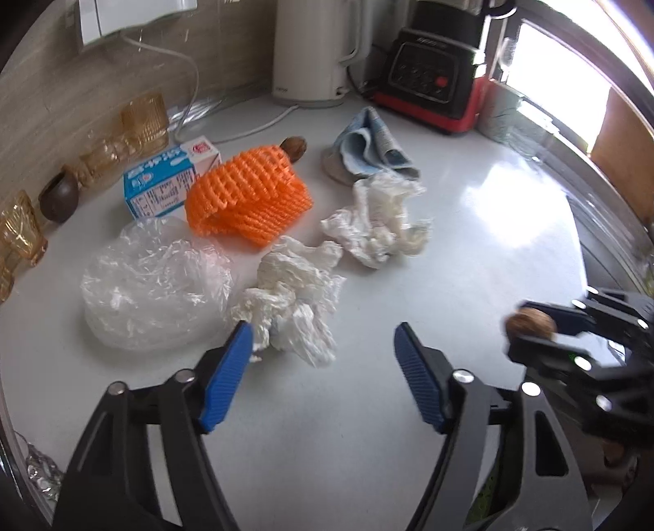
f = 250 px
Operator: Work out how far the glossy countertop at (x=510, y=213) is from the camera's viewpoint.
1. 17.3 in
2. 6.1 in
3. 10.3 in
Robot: 3.
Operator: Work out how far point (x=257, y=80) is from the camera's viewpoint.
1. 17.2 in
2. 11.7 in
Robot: 1.
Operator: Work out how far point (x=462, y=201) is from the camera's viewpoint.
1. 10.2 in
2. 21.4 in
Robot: 1.
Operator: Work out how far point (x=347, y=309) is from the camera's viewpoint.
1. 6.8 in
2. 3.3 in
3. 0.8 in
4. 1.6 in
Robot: 1.
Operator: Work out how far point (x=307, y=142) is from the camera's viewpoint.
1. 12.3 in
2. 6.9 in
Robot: 1.
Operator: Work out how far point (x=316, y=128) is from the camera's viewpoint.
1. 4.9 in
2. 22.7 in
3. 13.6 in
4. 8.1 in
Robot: 3.
